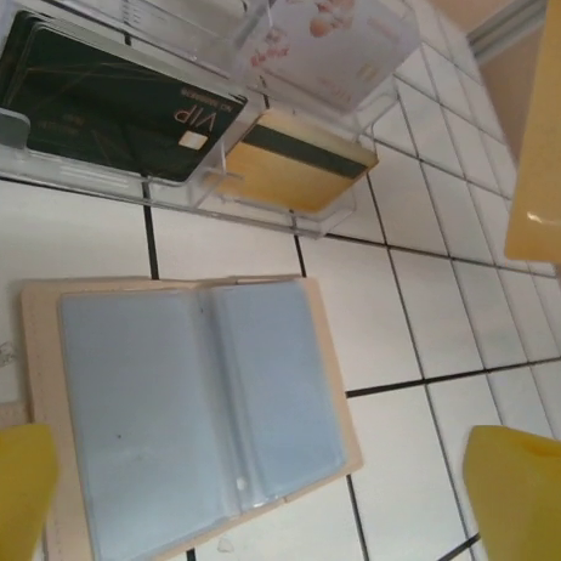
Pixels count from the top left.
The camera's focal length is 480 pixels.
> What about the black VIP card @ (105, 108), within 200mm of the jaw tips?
yes
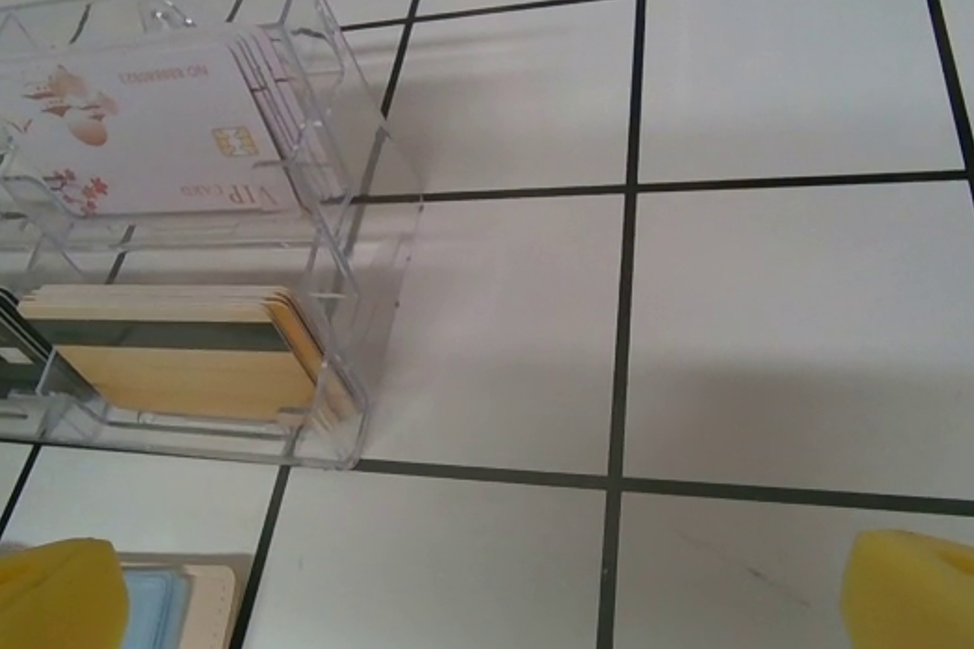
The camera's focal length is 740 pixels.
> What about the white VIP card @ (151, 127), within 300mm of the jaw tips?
yes
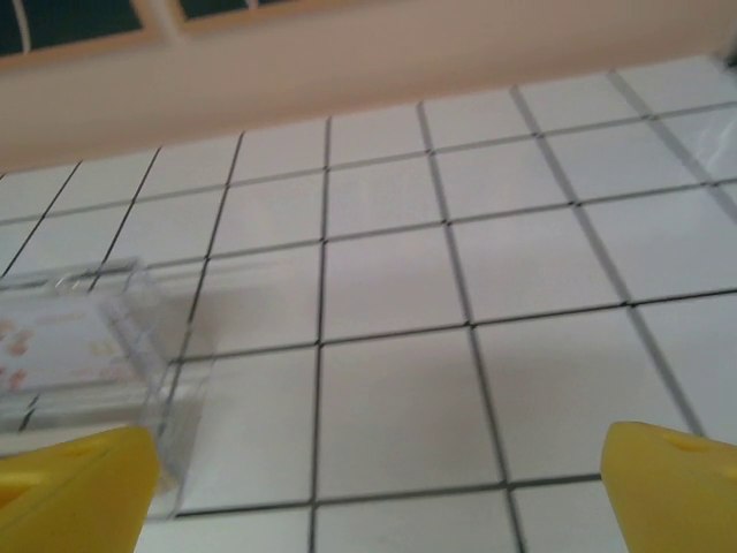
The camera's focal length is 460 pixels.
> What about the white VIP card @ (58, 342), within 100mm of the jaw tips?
no
